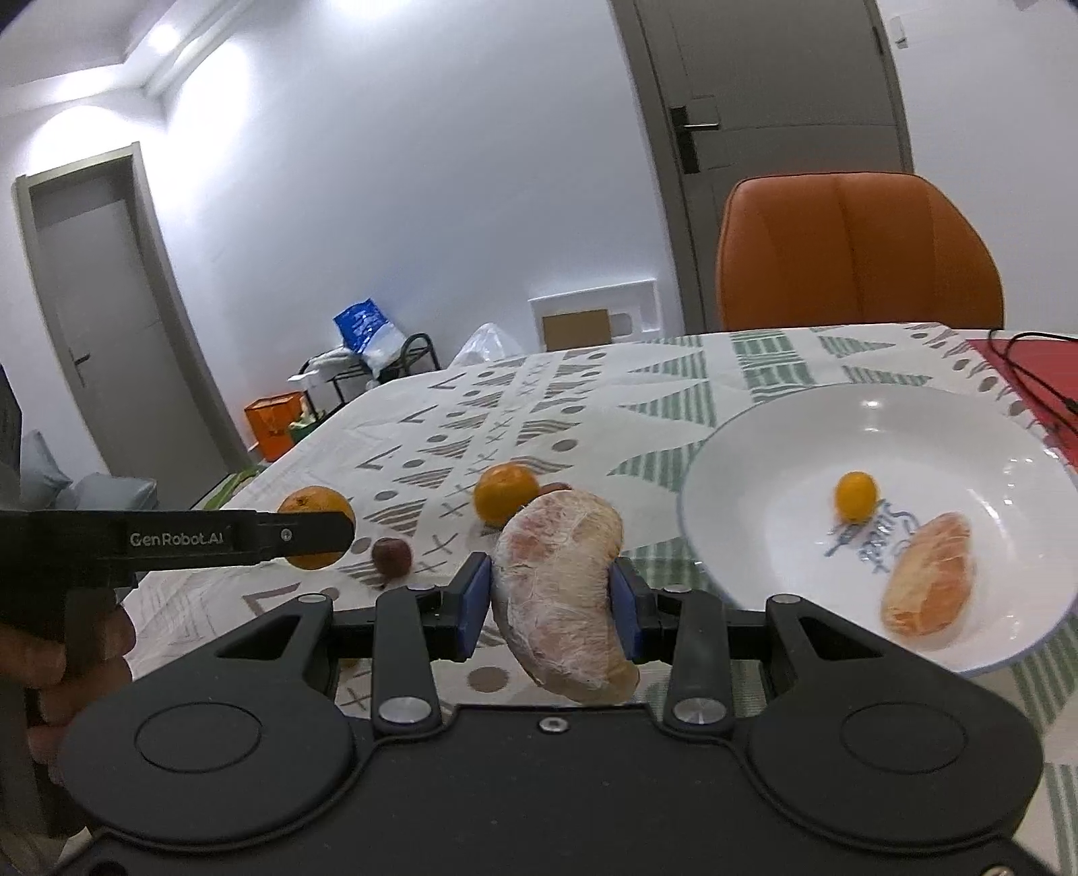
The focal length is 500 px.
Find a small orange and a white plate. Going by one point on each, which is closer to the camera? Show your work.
Small orange: pixel (506, 488), depth ≈ 29.1 cm
White plate: pixel (754, 503), depth ≈ 24.6 cm
Comparison: 24.6 < 29.1
Closer: white plate
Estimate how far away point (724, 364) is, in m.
0.426
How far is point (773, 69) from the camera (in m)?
1.158
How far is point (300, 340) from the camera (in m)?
2.211
